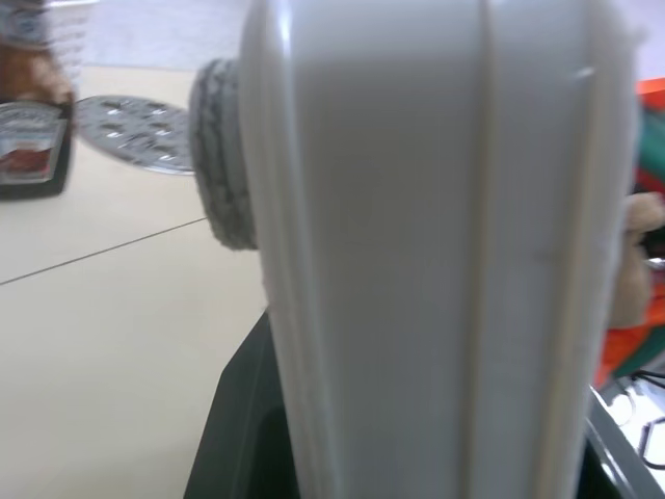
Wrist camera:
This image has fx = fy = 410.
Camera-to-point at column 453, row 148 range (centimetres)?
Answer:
Approximately 5.2 cm.
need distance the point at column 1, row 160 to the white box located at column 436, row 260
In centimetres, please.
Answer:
The distance is about 41.1 cm.
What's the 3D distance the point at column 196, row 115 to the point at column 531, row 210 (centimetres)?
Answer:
Around 4.9 cm, point to point.
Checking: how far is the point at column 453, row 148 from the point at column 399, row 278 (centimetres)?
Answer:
approx 1.9 cm
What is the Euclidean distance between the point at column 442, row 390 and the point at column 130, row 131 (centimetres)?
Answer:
I get 55.1 cm.
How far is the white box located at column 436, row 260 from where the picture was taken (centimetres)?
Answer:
5.6 cm.
